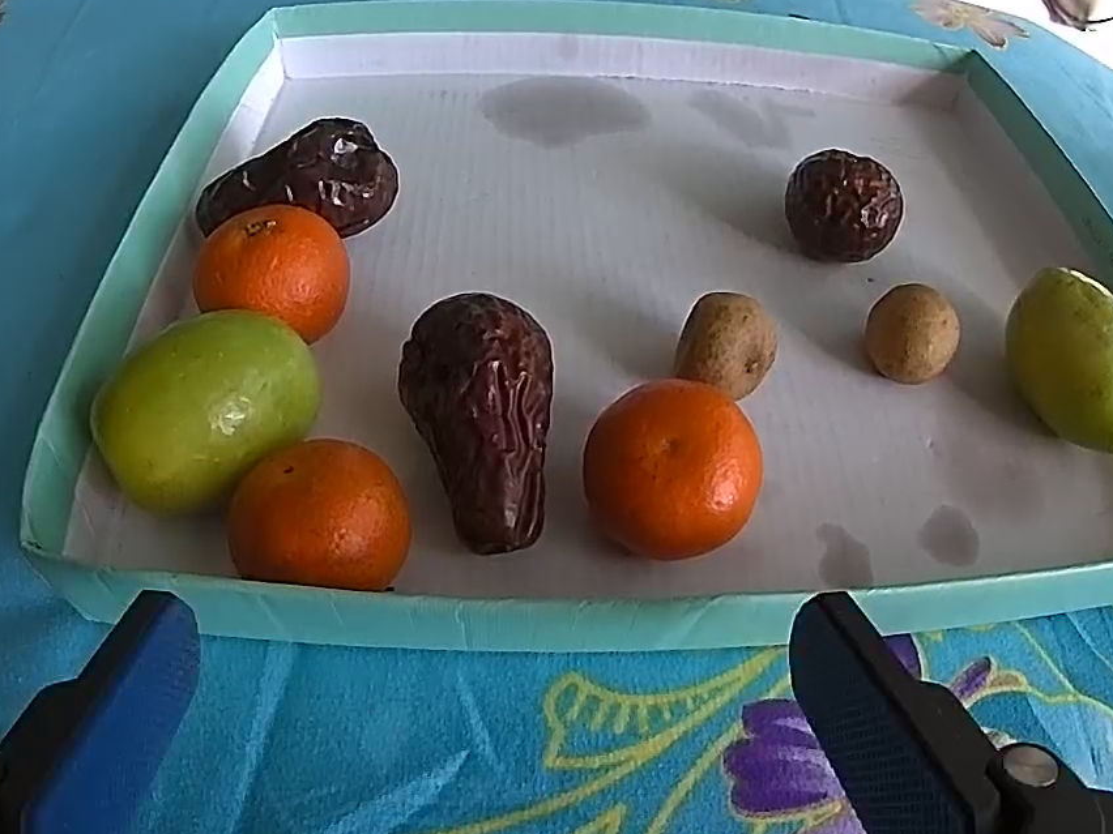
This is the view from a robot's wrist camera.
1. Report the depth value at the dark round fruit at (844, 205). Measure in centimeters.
Somewhere near 20.2 centimeters.
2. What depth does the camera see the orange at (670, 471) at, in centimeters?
Looks like 14.6 centimeters.
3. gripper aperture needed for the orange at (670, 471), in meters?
0.035 meters wide.
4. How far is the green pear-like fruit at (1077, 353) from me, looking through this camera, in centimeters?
Approximately 16.2 centimeters.
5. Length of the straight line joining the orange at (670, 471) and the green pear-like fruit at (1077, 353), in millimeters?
117 millimeters or so.
